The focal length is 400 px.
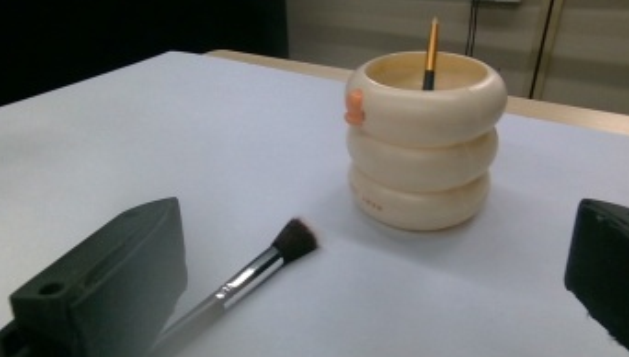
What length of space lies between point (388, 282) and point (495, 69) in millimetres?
1413

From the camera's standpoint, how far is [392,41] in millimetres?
1593

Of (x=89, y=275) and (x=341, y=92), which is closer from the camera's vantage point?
(x=89, y=275)

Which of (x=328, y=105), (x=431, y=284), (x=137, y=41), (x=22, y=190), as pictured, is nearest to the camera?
(x=431, y=284)

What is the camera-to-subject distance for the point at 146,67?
64.6cm

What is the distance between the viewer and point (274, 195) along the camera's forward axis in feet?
1.050

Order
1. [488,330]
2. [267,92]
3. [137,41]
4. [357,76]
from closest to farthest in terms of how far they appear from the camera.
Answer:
[488,330] → [357,76] → [267,92] → [137,41]

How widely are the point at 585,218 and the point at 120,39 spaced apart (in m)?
1.334

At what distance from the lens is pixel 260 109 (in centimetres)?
46.7

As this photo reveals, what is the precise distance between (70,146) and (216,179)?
18.6 cm

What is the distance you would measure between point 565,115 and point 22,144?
0.598 metres

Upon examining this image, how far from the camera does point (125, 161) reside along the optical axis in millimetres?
389

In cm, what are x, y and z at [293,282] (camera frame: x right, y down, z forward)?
(-1.2, 6.3, 24.1)

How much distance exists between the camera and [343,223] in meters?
0.284

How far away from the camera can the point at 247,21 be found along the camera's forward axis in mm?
1463

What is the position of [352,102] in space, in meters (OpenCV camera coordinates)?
(0.023, -0.046, 0.242)

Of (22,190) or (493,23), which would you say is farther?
(493,23)

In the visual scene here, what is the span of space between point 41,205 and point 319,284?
248mm

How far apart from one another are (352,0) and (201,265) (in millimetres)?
1576

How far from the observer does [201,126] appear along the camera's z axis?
44.3 centimetres

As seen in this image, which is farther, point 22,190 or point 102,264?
point 22,190

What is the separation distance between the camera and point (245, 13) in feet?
4.765

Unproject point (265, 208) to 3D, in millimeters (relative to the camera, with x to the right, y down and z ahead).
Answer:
(-36, 23, 305)
